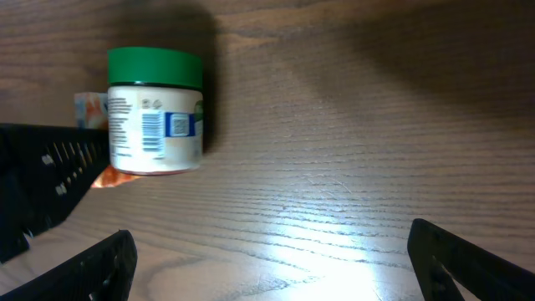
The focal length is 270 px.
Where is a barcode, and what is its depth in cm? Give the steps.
Position in the image: (151, 118)
Opposite edges: (152, 113), (153, 152)
Size in pixels = √((153 − 152)² + (152 − 113)²) = 39 px
Real size ≈ 2.6 cm
Distance = focal length × real size ÷ size in pixels = 270 × 2.6 ÷ 39 = 18.0 cm
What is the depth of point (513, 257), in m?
0.165
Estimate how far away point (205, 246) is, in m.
0.248
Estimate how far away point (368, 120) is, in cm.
18.6
